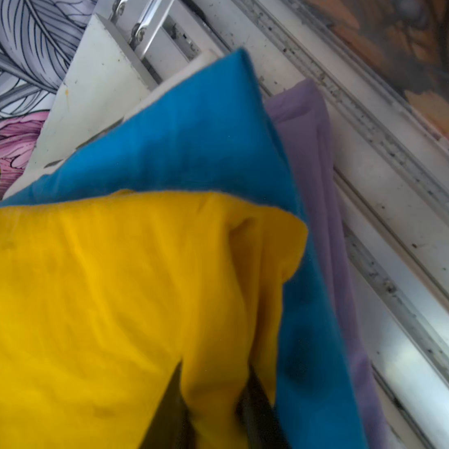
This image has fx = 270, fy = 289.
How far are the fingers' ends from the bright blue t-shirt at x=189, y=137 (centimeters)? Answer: 7.5 cm from the fingertips.
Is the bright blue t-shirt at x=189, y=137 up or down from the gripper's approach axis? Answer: Go up.
